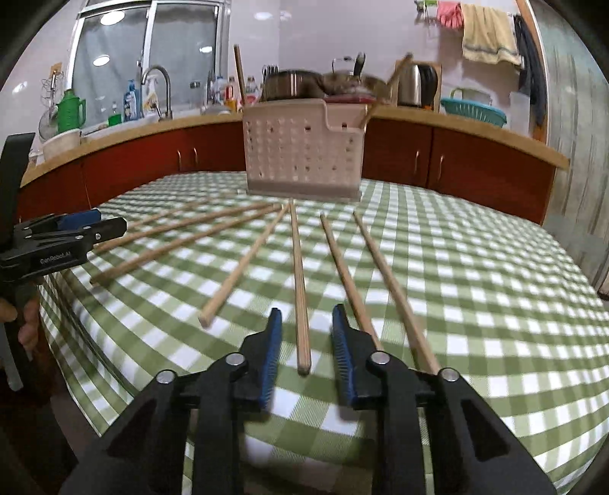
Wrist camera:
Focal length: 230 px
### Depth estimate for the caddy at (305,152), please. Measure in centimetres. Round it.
30

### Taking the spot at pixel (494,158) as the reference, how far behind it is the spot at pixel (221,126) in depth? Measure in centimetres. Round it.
37

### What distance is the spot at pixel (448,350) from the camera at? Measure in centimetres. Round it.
11

